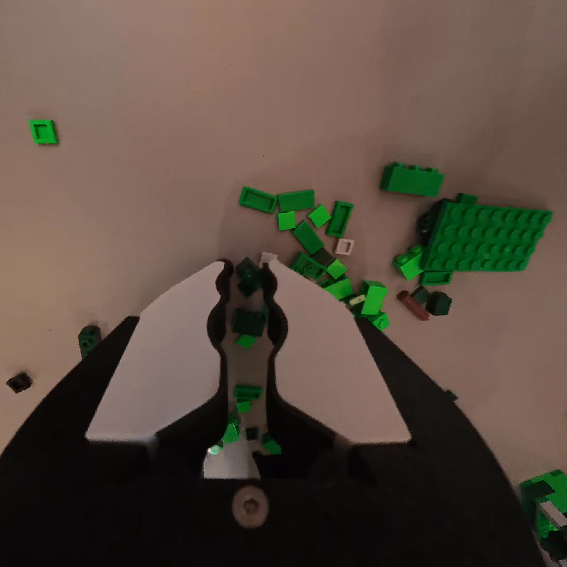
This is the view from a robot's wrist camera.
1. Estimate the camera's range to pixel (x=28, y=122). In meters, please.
I'd say 0.110 m.
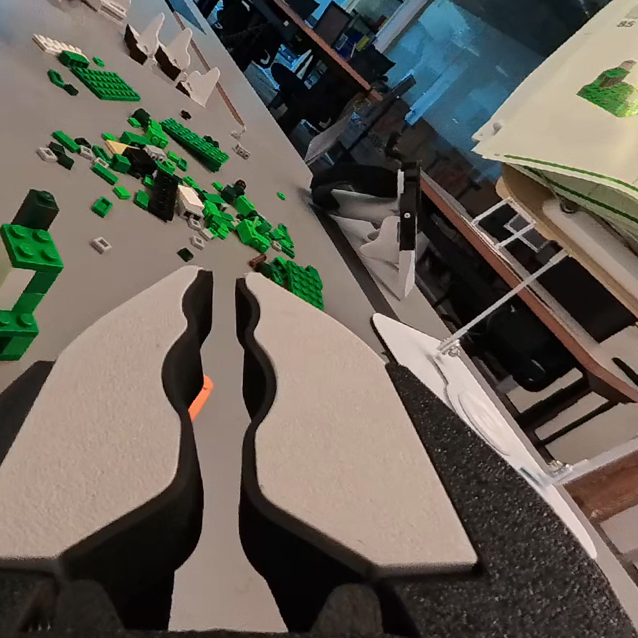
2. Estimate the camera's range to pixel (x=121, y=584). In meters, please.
I'd say 0.065 m.
